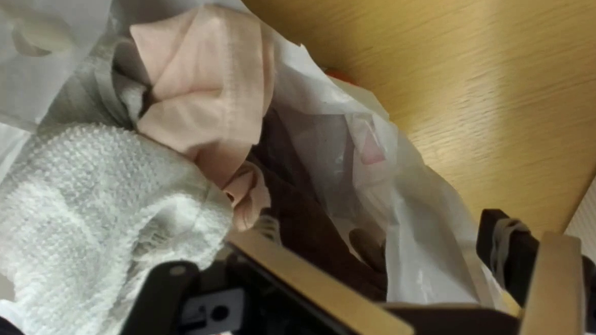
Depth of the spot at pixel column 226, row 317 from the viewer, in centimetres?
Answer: It's roughly 11 centimetres from the lens.
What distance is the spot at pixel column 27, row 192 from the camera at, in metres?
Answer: That's 0.19 metres.
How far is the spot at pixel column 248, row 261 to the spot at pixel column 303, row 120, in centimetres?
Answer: That's roughly 14 centimetres.
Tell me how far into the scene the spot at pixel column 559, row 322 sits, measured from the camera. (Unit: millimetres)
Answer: Close to 78 millimetres.
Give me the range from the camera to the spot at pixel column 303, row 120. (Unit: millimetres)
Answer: Looks like 238 millimetres.
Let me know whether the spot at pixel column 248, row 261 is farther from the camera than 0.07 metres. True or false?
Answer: True.
